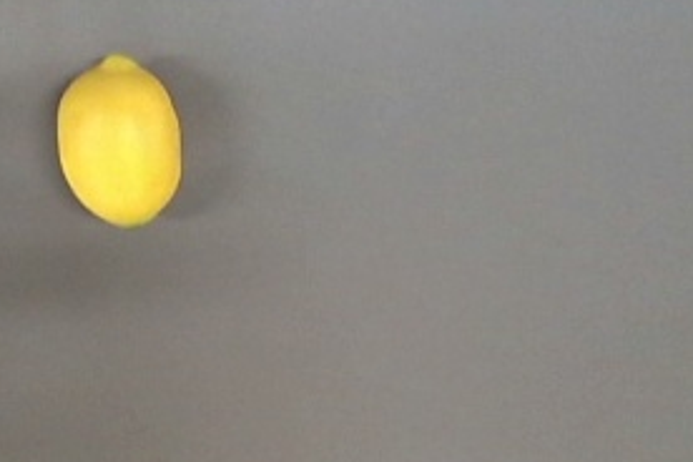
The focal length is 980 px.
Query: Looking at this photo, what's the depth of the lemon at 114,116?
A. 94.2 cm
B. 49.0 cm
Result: B.
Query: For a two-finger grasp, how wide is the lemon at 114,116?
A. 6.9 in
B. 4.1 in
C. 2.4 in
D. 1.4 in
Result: C.
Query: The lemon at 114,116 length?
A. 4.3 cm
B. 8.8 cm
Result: B.
